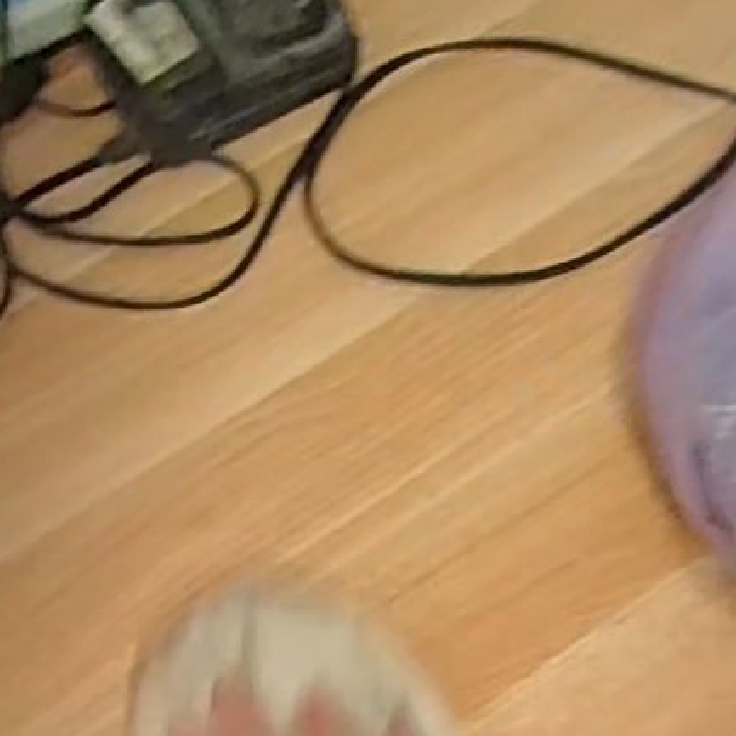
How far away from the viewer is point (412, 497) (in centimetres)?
48.9

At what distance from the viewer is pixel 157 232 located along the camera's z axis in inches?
20.32

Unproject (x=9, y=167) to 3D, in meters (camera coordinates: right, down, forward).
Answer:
(-0.151, -0.084, 0.510)

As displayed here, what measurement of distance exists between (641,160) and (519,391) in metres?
0.120

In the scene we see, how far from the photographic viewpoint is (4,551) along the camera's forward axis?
0.475 m

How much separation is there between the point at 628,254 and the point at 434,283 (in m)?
0.083

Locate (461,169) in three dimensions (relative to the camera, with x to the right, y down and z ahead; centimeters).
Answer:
(4.0, -8.5, 53.4)

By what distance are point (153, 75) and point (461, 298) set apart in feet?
0.508

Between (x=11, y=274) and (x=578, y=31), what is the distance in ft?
0.888

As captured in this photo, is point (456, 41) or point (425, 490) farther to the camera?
point (456, 41)

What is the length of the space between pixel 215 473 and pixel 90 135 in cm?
15.6

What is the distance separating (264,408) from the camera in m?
0.497

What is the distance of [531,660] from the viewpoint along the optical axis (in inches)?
18.45

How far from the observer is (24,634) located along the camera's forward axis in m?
0.464

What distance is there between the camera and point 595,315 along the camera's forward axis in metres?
0.517

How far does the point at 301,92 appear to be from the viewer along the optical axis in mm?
522

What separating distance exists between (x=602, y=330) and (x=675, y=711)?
158 mm

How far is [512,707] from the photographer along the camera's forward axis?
0.461 m

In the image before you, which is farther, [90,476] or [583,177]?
[583,177]

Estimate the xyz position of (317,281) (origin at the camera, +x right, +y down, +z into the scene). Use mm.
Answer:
(-22, -36, 515)

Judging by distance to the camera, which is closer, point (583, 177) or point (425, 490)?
point (425, 490)
